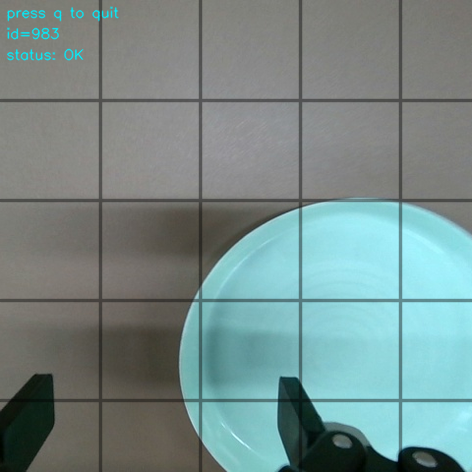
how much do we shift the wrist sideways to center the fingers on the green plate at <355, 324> right by 0.104 meters
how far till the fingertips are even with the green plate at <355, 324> 0.053 meters
